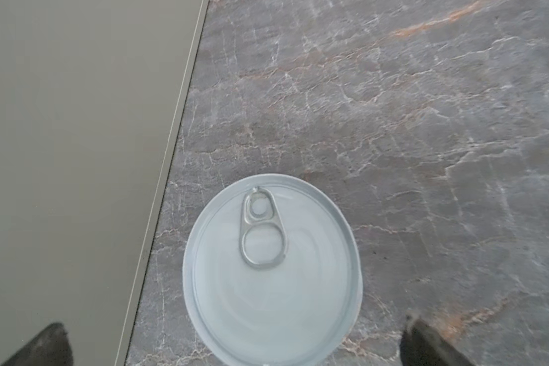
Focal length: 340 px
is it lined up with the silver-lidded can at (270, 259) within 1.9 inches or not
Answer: Yes
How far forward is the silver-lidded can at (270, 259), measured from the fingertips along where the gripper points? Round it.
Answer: Approx. 2 inches
